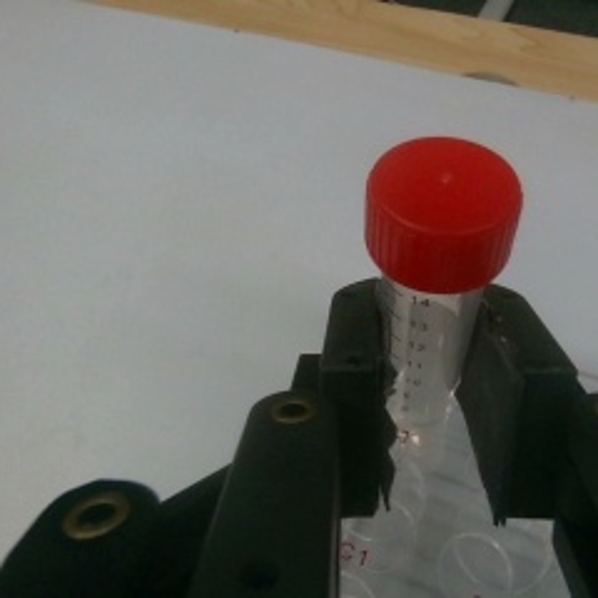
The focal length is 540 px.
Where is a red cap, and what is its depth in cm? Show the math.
Pixel: (442, 183)
Opposite edges: (443, 138), (443, 292)
Size in the image = 292 - 138 = 154 px
Real size ≈ 2.0 cm
Distance = focal length · real size / size in the image = 540 · 2.0 / 154 = 7.0 cm
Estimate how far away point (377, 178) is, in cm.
6.6
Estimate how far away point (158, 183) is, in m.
0.253
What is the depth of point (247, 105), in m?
0.284
